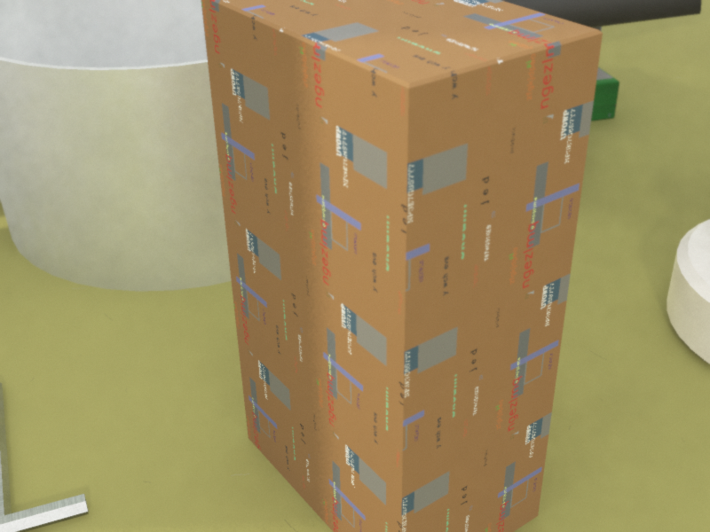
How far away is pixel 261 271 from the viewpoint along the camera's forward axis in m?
0.284

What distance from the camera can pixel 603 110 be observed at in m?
0.608

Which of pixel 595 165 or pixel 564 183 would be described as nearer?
pixel 564 183

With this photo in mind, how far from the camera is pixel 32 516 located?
307mm

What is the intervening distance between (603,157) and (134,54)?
0.306 meters

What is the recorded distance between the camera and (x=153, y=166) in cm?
40.1

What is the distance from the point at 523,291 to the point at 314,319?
62 mm

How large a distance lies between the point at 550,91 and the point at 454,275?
0.051m

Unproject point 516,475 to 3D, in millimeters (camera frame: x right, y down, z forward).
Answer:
(53, 69, 289)

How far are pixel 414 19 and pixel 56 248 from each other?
0.272m

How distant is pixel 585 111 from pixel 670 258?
25.3cm

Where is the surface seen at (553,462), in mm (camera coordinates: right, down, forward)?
(75, 74, 334)

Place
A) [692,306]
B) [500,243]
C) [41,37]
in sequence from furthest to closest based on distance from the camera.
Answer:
[41,37]
[692,306]
[500,243]

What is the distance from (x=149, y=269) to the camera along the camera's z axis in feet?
1.416

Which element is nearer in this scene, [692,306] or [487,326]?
[487,326]

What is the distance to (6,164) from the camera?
429 millimetres

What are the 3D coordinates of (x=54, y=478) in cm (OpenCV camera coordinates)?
(-11.3, 8.0, 33.1)

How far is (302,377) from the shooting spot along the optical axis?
28.5 centimetres

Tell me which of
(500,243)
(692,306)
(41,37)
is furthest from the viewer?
(41,37)

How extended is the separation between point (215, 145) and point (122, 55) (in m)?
0.194

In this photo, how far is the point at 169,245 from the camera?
42.5cm

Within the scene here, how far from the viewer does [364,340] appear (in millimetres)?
243

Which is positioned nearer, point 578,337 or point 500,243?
point 500,243
